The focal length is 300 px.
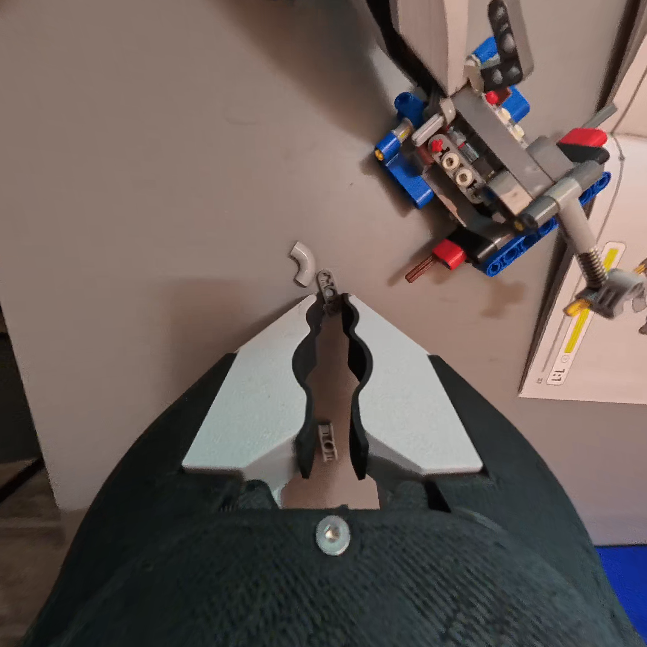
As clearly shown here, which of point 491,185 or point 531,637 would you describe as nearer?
point 531,637

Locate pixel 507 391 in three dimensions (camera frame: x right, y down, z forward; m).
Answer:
(0.105, 0.039, 0.171)

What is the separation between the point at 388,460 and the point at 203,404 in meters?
0.047

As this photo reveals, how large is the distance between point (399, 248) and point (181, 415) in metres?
0.120

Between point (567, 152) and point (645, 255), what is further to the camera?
point (645, 255)

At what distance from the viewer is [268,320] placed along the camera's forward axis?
0.159 m

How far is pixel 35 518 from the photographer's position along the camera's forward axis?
1158 millimetres

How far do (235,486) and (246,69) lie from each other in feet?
0.512

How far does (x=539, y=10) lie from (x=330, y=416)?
0.684 feet

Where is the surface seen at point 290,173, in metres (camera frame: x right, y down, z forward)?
(-0.015, -0.069, 0.140)

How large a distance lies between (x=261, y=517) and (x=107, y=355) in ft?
0.498

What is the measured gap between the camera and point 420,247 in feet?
0.489

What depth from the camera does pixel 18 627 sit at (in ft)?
4.151

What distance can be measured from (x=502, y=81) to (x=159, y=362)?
18.9 cm

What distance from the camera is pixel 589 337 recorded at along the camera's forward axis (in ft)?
0.517

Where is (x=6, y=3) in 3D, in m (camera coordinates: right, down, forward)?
(-0.124, -0.125, 0.123)

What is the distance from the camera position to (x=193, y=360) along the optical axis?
0.538 feet

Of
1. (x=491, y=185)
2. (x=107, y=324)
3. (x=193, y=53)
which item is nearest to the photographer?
(x=491, y=185)

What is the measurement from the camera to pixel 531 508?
0.056 metres

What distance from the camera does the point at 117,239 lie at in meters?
0.147

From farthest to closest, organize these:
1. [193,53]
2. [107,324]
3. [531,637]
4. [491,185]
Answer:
[107,324], [193,53], [491,185], [531,637]

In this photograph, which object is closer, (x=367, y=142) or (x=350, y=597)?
(x=350, y=597)

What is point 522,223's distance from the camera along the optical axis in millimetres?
105
